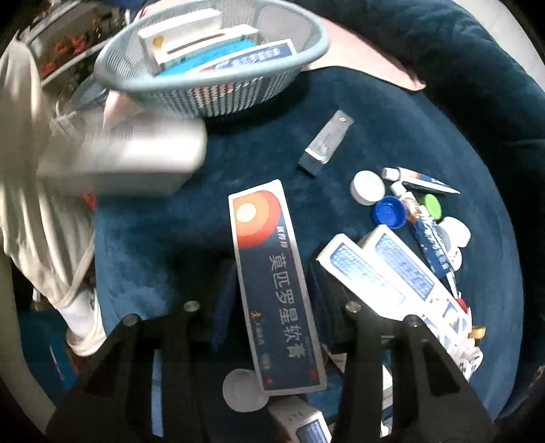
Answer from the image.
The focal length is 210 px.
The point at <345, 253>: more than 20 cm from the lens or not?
No
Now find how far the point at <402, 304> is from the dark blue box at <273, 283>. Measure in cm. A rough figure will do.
8
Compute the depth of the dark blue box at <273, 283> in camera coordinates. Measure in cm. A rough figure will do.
11
